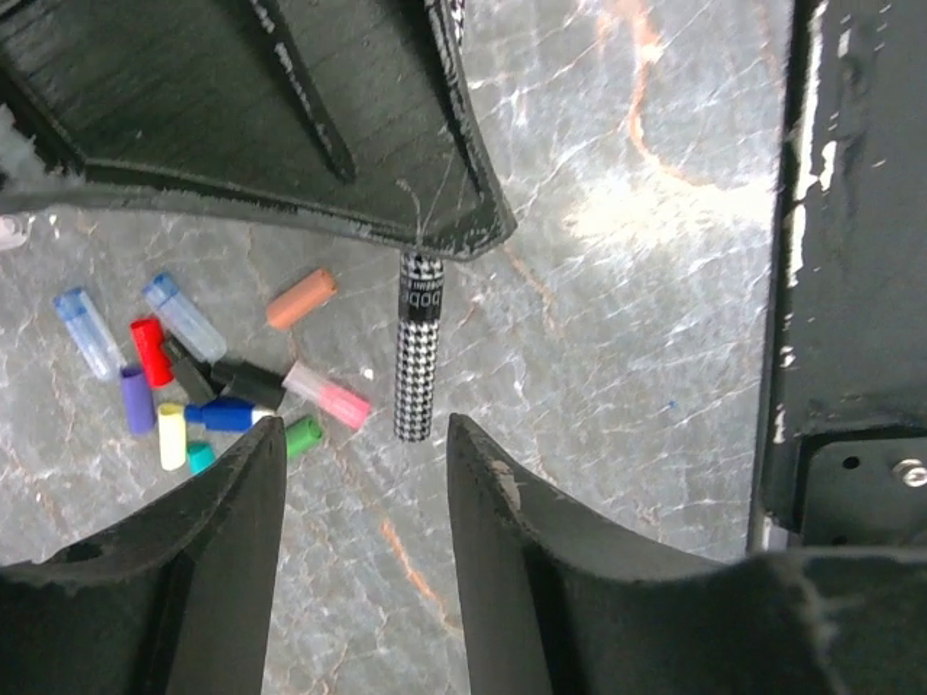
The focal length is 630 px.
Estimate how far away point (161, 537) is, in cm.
7.9
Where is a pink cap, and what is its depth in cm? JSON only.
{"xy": [306, 382], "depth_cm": 27.4}
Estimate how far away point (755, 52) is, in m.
0.207
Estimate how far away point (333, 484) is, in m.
0.303
